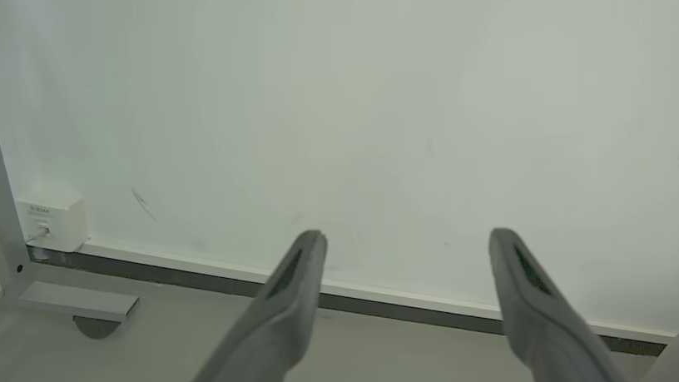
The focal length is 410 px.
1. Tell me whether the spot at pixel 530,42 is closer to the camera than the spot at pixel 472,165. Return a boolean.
true
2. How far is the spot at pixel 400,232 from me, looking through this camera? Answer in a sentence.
The spot at pixel 400,232 lies at roughly 71.9 cm from the camera.
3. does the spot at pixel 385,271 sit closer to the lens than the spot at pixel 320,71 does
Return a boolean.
false
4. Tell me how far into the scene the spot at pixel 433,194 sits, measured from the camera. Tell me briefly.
The depth of the spot at pixel 433,194 is 67.8 cm.
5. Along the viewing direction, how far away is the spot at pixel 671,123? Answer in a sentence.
The camera's distance to the spot at pixel 671,123 comes out to 57.0 cm.
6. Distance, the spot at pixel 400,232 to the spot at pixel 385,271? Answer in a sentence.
The Euclidean distance from the spot at pixel 400,232 to the spot at pixel 385,271 measures 9.3 cm.
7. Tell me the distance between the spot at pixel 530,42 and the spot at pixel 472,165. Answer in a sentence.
The real-world distance between the spot at pixel 530,42 and the spot at pixel 472,165 is approximately 20.2 cm.
